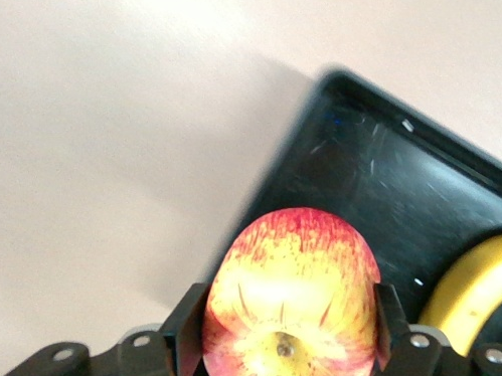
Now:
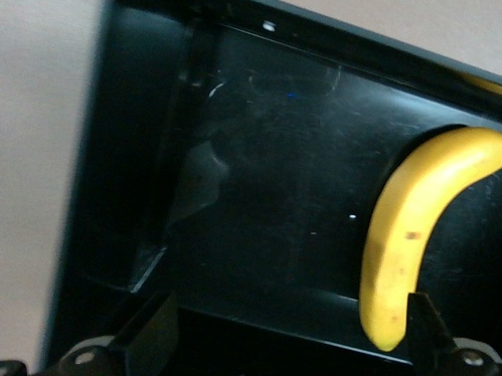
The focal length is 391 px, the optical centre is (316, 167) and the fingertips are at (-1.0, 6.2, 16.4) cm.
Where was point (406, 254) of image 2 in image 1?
[464, 328]
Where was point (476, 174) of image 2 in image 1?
out of view
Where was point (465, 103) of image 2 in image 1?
out of view
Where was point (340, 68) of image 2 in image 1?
[440, 160]
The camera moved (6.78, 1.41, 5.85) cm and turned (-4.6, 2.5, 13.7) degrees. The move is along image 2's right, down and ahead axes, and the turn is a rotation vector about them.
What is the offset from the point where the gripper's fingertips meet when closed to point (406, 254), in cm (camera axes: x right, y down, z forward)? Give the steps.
Match in image 1: (464, 328)
Lens distortion: small
With the camera's turn undone = (464, 328) rotated by (4.6, -2.5, -13.7) degrees = (470, 255)
Shift in x = 470 - 406 = 64 px
Pixels from centre = 470 - 316 = 154 px
Depth = (focal length * move right - pixels from centre * move ahead) / shift = (391 * 6.78 - 154 * 5.85) / 64 = (2650.98 - 900.9) / 64 = 1750.08 / 64 = 27.3 cm
Right of the camera = (x - centre x) * depth / focal length = (406 - 316) * 27.3 / 391 = 6.3 cm
Down from the camera = (y - centre y) * depth / focal length = (254 - 167) * 27.3 / 391 = 6.1 cm
Offset = (right, down, depth) - fingertips = (6.3, 6.1, 27.3) - (-1.0, 6.2, 16.4) = (7.3, -0.1, 10.9) cm
Between the fingers? no
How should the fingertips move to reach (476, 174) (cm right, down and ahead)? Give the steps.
Match in image 1: out of view, so can't triangulate
Depth by eye ≈ 26.3 cm
Right of the camera = (x - centre x) * depth / focal length = (476 - 316) * 26.3 / 391 = 10.8 cm
Down from the camera = (y - centre y) * depth / focal length = (174 - 167) * 26.3 / 391 = 0.5 cm
Offset = (right, down, depth) - fingertips = (10.8, 0.5, 26.3) - (-1.0, 6.2, 16.4) = (11.8, -5.7, 9.9) cm
Between the fingers? no
